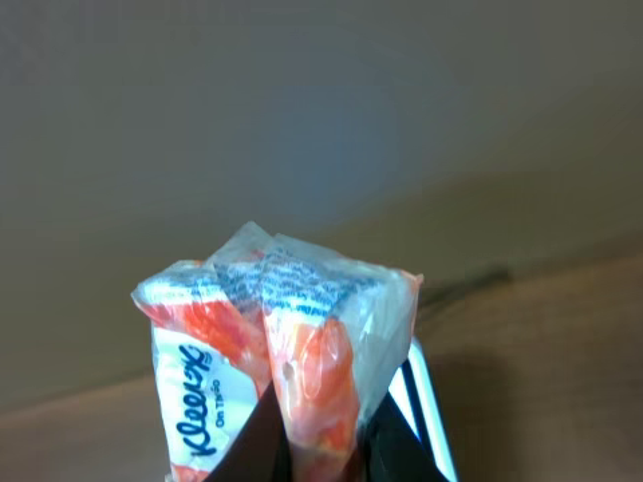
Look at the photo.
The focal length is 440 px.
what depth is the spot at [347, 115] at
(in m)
Maybe 0.215 m.
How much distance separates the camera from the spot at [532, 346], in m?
Depth: 0.303 m.
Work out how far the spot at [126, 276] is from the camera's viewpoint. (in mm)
I'd estimate 304 mm.
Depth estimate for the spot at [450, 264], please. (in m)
It's 0.328 m away.
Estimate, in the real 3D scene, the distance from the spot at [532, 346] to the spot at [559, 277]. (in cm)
Roughly 6.0 cm in a straight line.
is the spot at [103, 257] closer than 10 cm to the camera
No.
